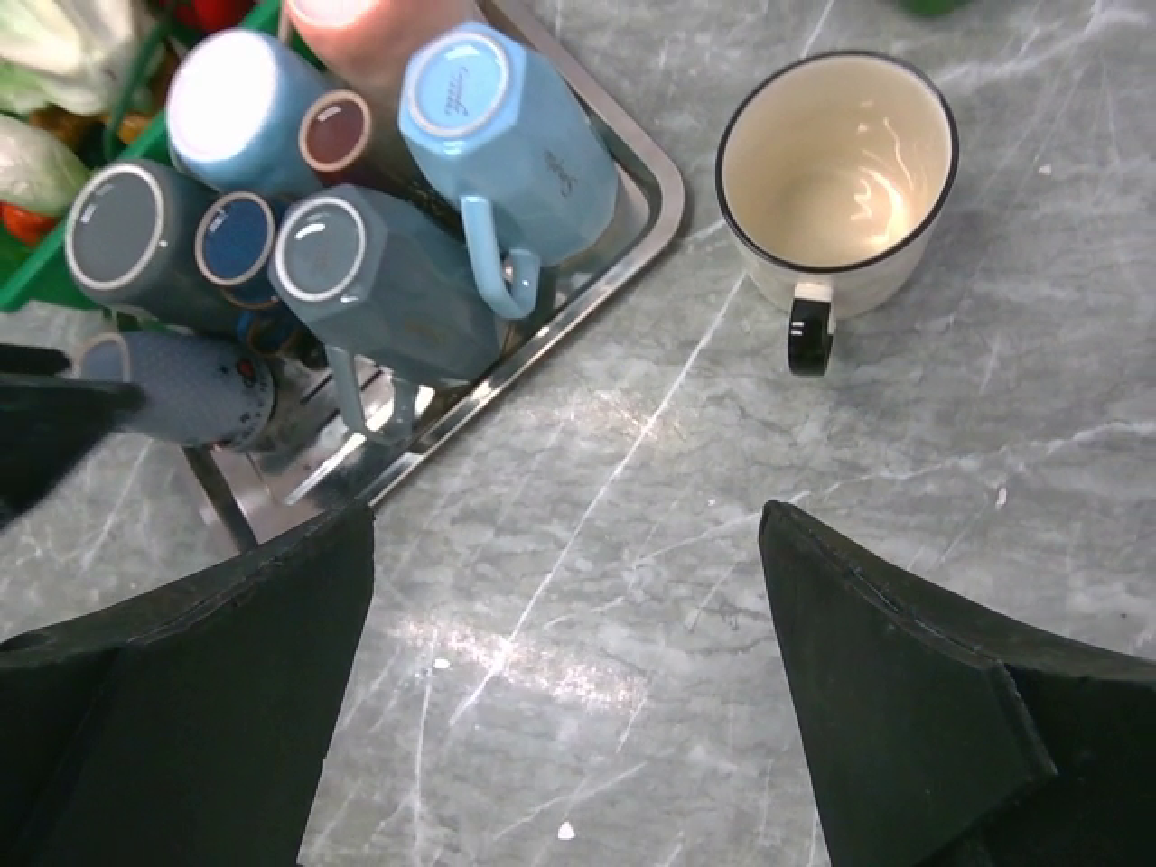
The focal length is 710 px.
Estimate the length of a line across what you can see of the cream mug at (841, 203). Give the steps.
Actual size ≈ 8.4 cm
Endpoints: (739, 248), (958, 153)
Size in pixels = √((958 − 739)² + (248 − 153)²) = 239 px
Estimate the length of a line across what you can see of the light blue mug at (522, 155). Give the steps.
Actual size ≈ 7.9 cm
Endpoints: (443, 194), (590, 124)
Size in pixels = √((590 − 443)² + (194 − 124)²) = 163 px
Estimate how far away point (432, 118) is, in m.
0.30
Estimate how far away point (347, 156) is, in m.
0.34
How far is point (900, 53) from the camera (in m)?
0.35
